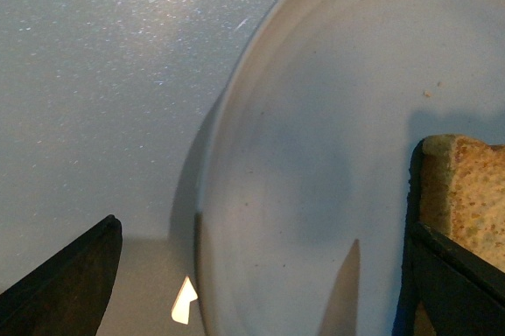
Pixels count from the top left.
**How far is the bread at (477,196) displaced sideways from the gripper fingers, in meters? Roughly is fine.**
Right: 0.07 meters

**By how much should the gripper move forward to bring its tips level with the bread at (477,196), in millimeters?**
14 millimeters

